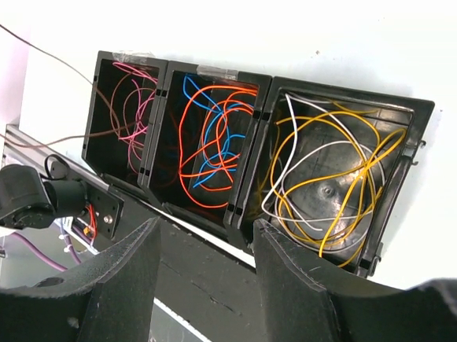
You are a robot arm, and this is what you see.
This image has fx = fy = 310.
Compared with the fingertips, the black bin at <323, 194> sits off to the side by 12 cm to the right.
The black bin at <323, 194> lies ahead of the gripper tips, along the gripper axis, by 12 cm.
